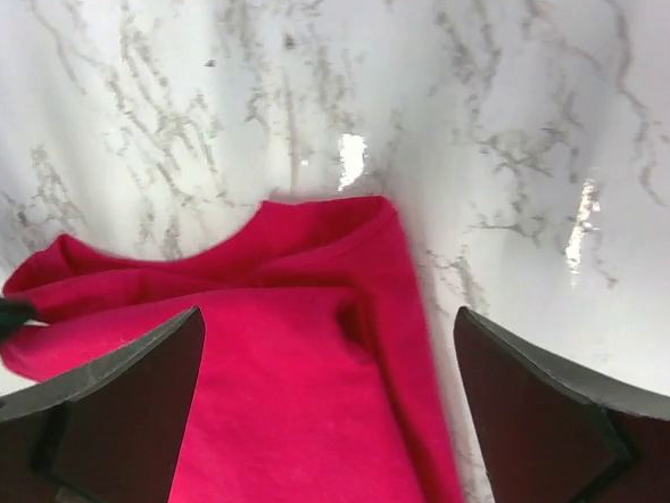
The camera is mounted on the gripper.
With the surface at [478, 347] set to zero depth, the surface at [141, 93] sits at three inches.
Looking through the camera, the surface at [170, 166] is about eight inches away.
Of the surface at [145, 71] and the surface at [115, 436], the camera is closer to the surface at [115, 436].
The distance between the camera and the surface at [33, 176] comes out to ten inches.
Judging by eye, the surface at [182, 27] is seven inches from the camera.
